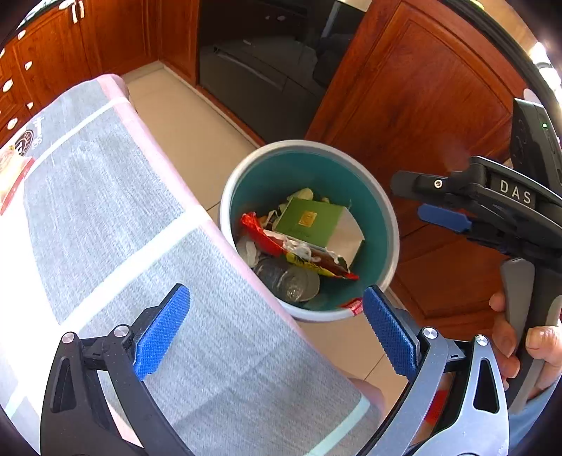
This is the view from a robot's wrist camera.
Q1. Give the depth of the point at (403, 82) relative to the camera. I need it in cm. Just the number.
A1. 26.5

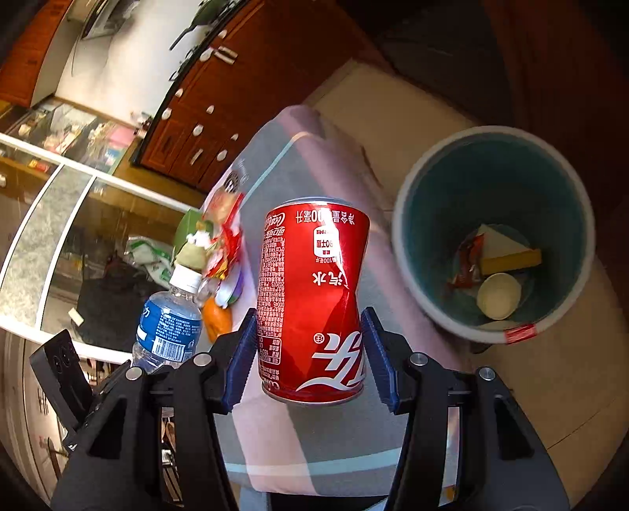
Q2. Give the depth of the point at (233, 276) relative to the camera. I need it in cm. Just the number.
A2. 33.4

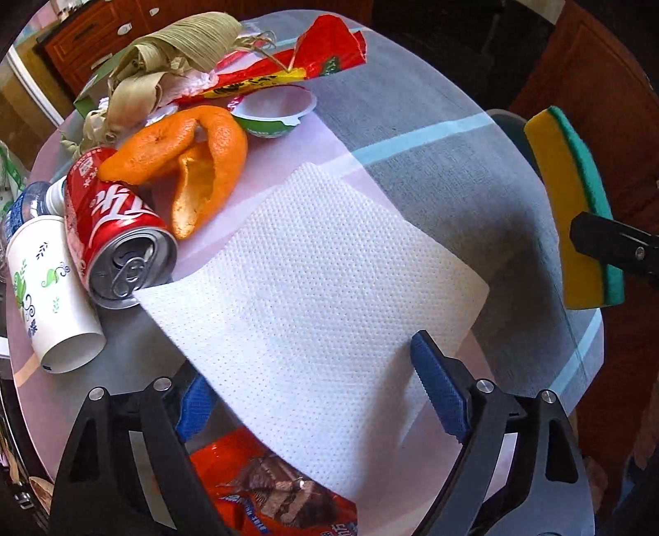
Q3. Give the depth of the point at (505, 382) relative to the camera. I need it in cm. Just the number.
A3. 12.2

